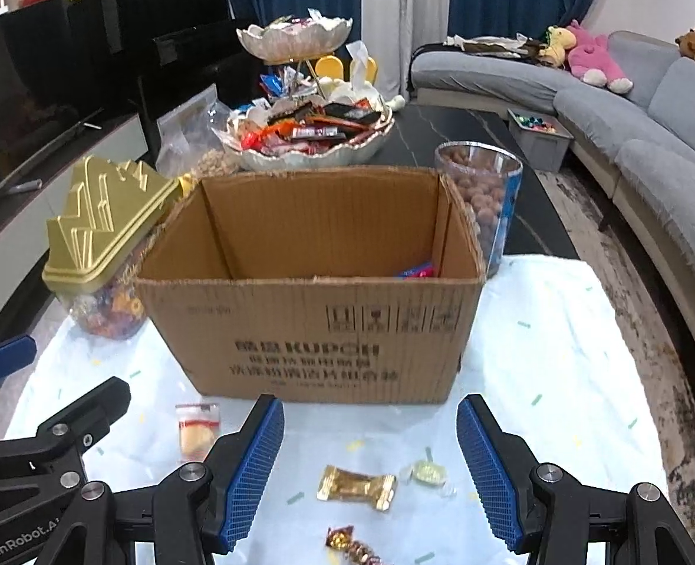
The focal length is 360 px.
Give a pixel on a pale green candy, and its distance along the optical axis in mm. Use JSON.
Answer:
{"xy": [427, 474], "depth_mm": 251}

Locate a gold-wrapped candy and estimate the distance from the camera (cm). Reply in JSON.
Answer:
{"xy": [358, 488], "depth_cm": 24.8}

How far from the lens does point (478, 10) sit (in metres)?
1.856

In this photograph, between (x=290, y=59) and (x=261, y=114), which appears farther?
(x=261, y=114)

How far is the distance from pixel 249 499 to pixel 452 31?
2.754m

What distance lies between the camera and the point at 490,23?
6.320ft

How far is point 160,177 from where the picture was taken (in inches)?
16.68

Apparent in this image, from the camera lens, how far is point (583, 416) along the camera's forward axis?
273 millimetres

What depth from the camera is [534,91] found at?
1.474 metres

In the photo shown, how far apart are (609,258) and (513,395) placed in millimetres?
1080

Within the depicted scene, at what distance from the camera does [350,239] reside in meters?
0.360

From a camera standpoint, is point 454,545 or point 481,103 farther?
point 481,103

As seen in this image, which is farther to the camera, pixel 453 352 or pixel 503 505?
pixel 453 352

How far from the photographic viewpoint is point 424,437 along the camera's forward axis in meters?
0.282

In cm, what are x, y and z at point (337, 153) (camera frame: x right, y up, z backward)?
(-1.5, 17.0, -46.0)

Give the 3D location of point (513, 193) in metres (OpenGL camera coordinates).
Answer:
(0.173, 0.096, -0.347)

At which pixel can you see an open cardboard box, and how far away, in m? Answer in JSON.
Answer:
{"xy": [318, 346], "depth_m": 0.246}

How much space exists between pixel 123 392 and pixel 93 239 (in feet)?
0.900

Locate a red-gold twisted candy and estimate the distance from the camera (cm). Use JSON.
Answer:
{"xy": [362, 555], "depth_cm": 20.0}

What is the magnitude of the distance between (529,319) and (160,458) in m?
0.404

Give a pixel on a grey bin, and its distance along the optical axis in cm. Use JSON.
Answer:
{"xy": [539, 137], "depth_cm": 139.5}

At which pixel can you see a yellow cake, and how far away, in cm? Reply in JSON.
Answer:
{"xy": [197, 429], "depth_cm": 28.5}

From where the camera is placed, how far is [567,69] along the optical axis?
1741mm
